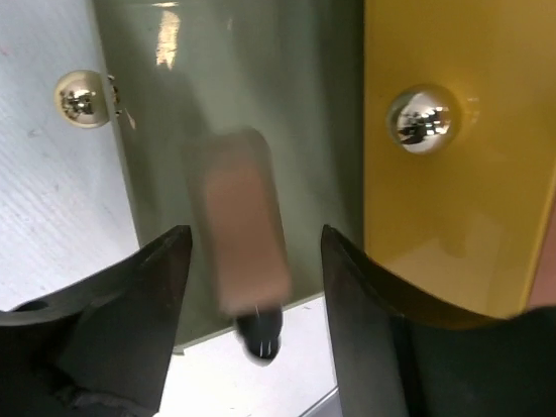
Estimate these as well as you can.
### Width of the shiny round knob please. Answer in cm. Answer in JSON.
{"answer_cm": 1.9}

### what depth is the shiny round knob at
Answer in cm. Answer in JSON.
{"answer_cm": 15.1}

